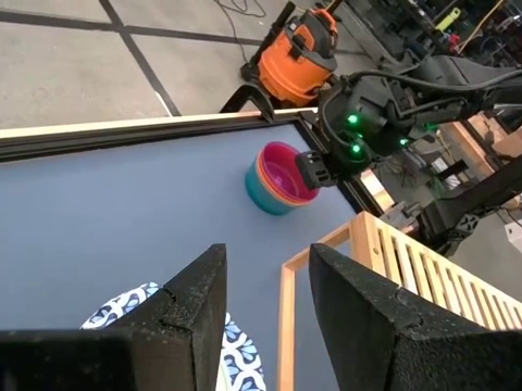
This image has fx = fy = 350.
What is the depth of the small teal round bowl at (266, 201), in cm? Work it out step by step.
Actual size ≈ 9.1 cm
Edge pixels: (247, 172), (281, 214)
Apparent size = √((281 − 247)² + (214 − 172)²) = 54 px
Distance from the camera = focal length × actual size ÷ apparent size = 350 × 9.1 ÷ 54 = 59.0 cm
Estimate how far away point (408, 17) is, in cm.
445.3
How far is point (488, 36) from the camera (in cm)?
391.6
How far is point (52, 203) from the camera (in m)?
0.407
